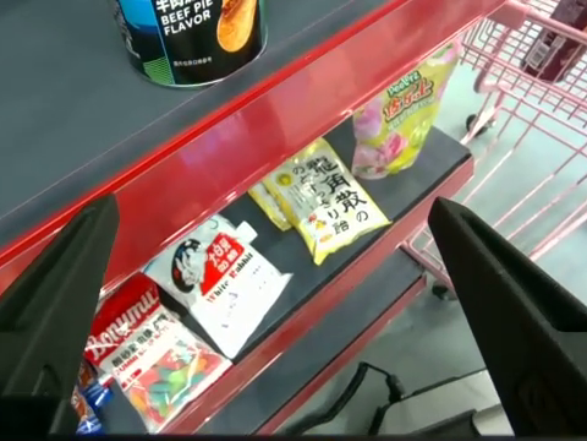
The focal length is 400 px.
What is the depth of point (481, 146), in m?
1.248
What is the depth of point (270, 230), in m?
0.610
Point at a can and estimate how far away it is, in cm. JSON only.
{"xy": [193, 38], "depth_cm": 15.4}
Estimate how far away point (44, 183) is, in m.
0.150
